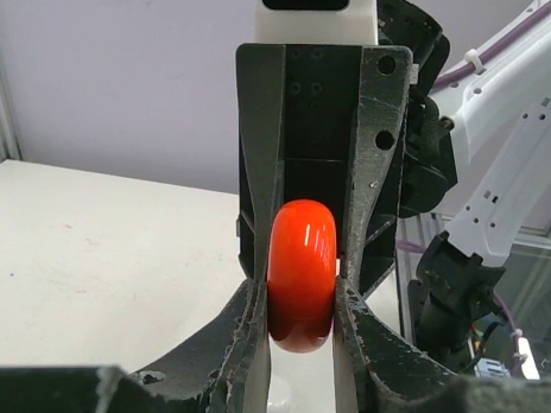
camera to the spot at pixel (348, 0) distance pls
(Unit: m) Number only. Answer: 0.213
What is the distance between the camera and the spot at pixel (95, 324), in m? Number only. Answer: 0.560
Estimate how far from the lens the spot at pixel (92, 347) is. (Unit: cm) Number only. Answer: 53.1
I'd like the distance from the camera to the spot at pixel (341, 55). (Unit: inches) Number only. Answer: 8.2
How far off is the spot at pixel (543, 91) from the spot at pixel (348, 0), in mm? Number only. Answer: 250
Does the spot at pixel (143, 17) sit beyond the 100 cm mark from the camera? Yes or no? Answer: No
